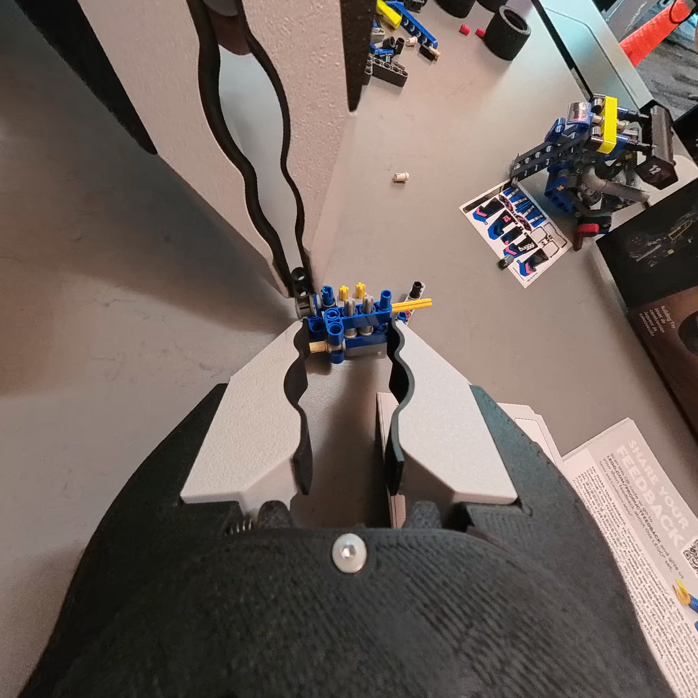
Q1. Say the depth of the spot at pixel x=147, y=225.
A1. 5.8 in

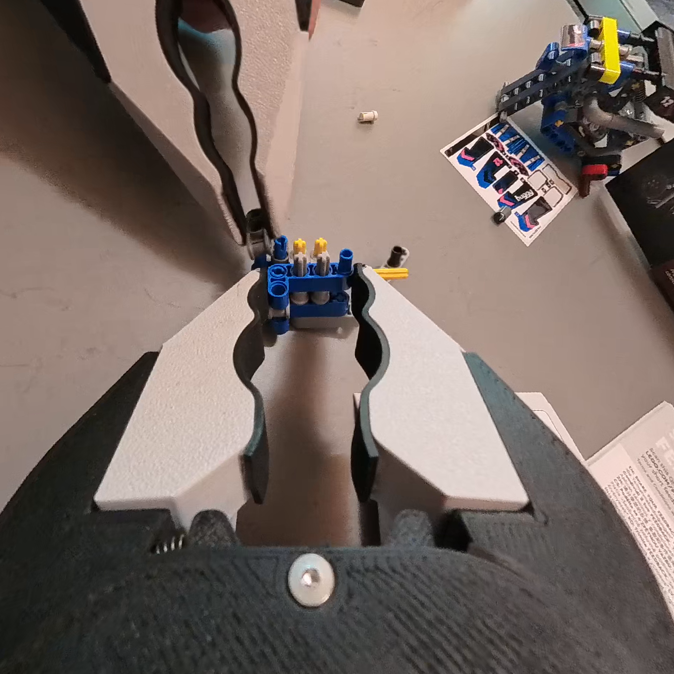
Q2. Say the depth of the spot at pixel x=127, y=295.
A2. 5.6 in

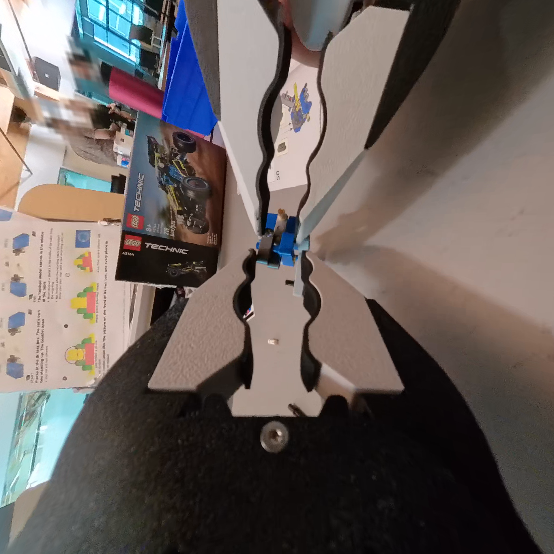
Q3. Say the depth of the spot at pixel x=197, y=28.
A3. 3.5 in

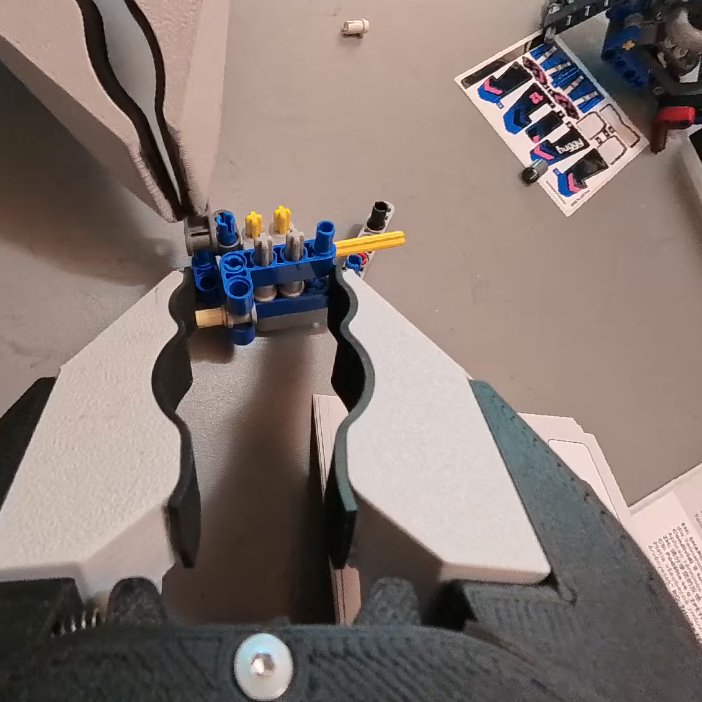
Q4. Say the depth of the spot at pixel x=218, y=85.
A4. 4.2 in

